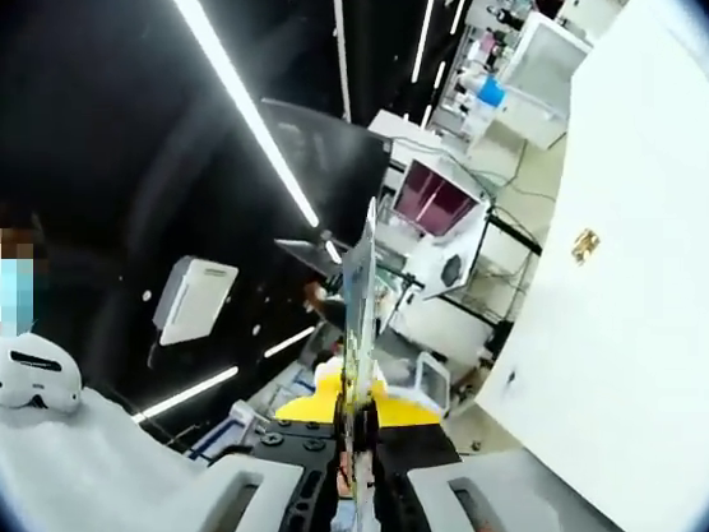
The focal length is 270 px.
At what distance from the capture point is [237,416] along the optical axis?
423.2cm

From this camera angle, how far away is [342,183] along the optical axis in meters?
0.871

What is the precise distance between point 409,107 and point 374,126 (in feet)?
4.170

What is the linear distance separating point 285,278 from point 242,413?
2734mm

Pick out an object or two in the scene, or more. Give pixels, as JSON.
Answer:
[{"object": "white headset", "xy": [23, 369]}, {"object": "flat printed sachet", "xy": [364, 283]}]

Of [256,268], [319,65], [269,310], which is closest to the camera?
[319,65]

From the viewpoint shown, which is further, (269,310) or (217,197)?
(269,310)

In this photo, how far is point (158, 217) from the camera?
1.784m

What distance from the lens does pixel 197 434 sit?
3.669 m

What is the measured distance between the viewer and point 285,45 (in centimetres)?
186.2

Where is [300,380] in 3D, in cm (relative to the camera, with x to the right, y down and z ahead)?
(-116.8, 247.2, 536.5)

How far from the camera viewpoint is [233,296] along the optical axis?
11.517ft

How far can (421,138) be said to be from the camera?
167.66 inches

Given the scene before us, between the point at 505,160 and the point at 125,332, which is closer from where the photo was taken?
the point at 125,332

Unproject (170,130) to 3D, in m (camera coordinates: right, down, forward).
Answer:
(-1.362, -1.013, 1.467)

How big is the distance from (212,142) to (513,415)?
2520mm

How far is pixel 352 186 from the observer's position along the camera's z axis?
0.864 metres

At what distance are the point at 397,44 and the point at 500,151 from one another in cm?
254.1
